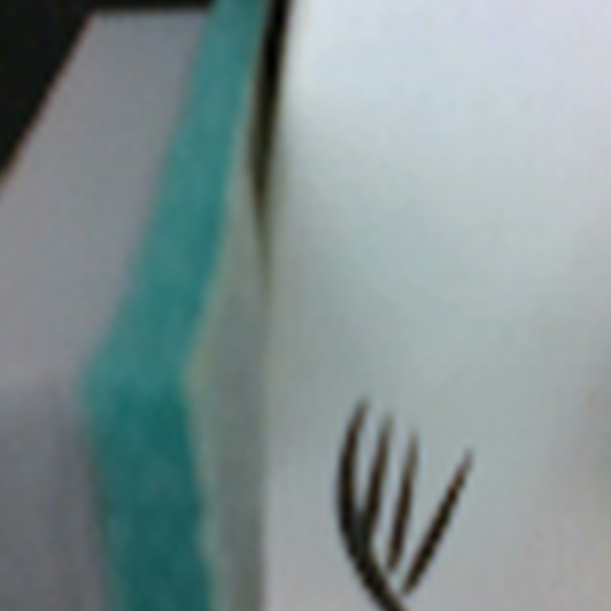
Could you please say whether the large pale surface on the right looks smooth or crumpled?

Smooth

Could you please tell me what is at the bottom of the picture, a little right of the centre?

It is a dark, fork-like shape with several thin prongs pointing upward.

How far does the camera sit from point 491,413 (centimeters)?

7.8 cm.

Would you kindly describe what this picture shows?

A blurry close-up shows a pale, smooth surface with a dark pronged shape on it, beside a teal strip and a greyish surface on the left.

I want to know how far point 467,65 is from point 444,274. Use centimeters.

1.3 cm.

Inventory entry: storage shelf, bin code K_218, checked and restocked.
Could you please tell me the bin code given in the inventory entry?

The bin code in the entry is K_218.

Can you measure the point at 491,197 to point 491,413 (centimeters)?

1.4 cm.

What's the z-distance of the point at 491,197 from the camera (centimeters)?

7.4 cm.

